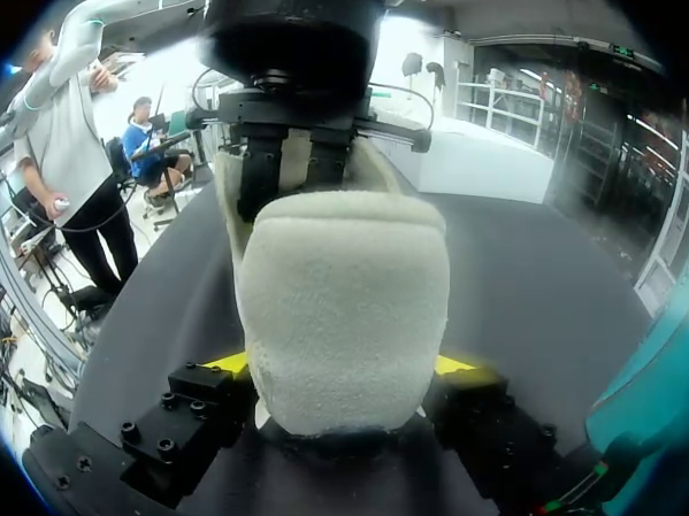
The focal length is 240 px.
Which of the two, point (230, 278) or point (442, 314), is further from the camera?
point (230, 278)

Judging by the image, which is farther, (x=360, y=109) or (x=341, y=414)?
(x=360, y=109)

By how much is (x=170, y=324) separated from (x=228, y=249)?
0.329ft

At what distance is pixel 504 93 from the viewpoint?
259.1 centimetres

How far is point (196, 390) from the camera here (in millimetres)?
61

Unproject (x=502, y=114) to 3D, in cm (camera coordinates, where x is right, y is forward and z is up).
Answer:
(257.6, 283.4, 237.6)

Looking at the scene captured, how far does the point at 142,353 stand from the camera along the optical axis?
128 mm

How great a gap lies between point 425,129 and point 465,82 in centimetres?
538.0

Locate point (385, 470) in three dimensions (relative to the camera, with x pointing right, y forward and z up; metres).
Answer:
(0.021, 0.086, -0.106)

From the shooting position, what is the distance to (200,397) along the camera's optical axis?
0.061 meters

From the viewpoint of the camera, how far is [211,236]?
9.94 inches

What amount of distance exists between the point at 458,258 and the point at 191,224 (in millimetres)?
326

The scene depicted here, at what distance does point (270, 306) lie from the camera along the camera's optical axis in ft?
0.220

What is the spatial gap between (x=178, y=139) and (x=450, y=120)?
1973mm

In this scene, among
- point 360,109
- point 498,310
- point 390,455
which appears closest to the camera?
point 390,455

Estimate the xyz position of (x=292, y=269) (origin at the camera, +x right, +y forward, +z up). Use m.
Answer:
(-0.014, 0.065, -0.003)

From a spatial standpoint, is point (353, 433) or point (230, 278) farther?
point (230, 278)

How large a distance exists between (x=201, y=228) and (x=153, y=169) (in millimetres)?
2208

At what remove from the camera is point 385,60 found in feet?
10.665

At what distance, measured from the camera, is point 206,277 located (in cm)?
19.7

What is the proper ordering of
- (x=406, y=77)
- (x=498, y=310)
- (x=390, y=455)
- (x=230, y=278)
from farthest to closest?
(x=406, y=77) > (x=230, y=278) > (x=498, y=310) > (x=390, y=455)

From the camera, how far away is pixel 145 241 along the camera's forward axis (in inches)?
63.29

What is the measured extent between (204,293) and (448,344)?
0.195m
